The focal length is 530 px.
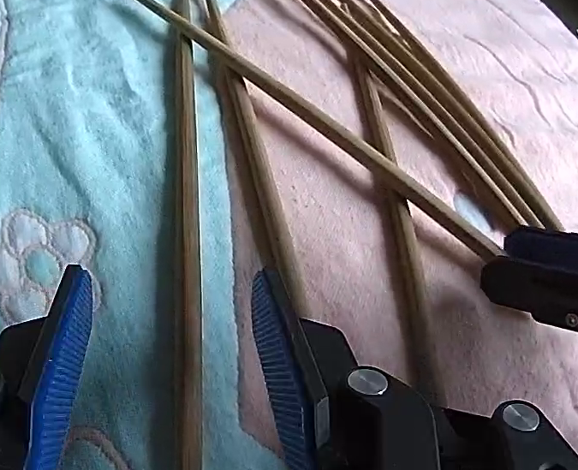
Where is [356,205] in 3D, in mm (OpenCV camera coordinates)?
(26, -10, 199)

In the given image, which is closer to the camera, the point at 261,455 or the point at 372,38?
the point at 261,455

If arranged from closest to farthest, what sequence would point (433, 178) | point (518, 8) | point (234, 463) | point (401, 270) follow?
point (234, 463)
point (401, 270)
point (433, 178)
point (518, 8)

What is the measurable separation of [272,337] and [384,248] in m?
0.10

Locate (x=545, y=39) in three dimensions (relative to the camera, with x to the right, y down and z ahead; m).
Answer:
(0.210, -0.140, 0.363)

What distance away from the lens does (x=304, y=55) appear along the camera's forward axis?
0.24 metres

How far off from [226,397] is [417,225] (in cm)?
10.2

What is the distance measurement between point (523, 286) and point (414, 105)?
0.340 ft

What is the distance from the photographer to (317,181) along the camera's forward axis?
20.0 centimetres

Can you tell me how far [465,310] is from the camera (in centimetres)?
18.8

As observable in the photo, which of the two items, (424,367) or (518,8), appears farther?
(518,8)

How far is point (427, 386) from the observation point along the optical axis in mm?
164

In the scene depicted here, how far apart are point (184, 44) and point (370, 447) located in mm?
191

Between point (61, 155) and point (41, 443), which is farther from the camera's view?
point (61, 155)

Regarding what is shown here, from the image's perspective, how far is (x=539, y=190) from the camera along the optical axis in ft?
0.78

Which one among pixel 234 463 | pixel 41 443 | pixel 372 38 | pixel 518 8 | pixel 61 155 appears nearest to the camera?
pixel 41 443

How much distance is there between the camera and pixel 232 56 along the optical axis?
0.21 metres

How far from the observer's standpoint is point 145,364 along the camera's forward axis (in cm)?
14.0

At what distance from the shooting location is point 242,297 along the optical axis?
162mm

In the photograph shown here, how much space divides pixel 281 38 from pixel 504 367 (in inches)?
7.04

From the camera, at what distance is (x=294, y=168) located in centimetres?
20.0

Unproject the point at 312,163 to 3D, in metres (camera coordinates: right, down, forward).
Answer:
(0.009, -0.028, 0.204)

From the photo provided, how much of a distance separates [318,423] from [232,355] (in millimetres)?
77
